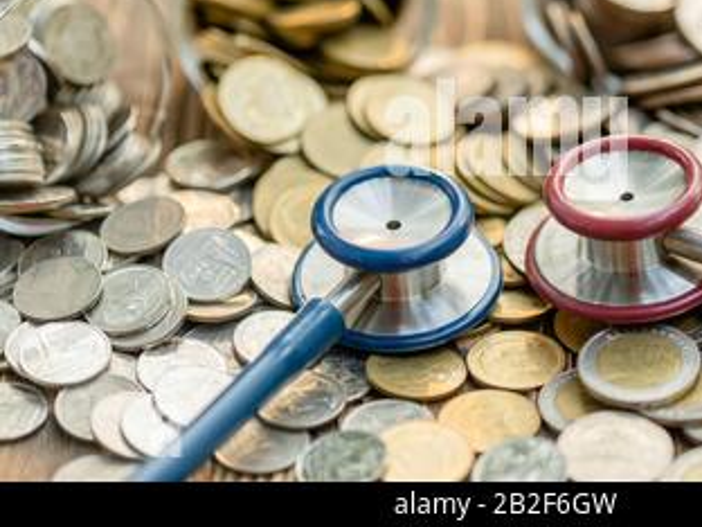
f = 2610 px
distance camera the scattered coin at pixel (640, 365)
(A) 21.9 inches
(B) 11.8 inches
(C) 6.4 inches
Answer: (A)
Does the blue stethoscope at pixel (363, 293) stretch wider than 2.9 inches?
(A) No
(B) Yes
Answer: (A)
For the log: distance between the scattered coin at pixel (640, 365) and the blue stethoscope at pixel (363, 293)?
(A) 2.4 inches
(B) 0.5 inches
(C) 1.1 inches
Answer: (A)
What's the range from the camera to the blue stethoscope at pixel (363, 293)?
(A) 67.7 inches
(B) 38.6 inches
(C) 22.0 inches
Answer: (C)
